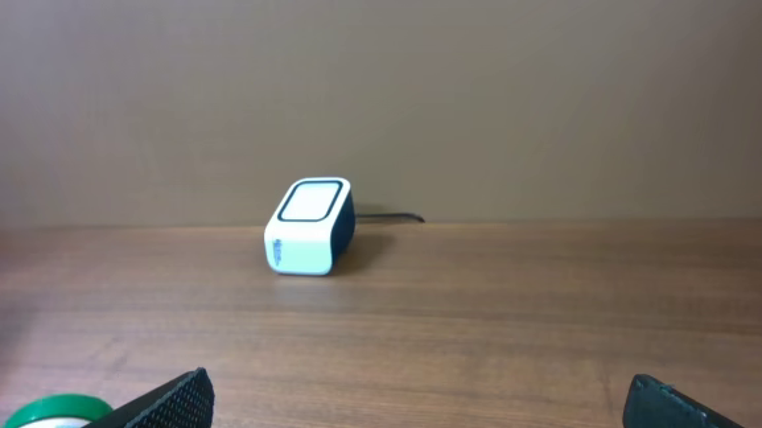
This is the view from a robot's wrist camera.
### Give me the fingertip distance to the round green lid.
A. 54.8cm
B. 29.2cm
B

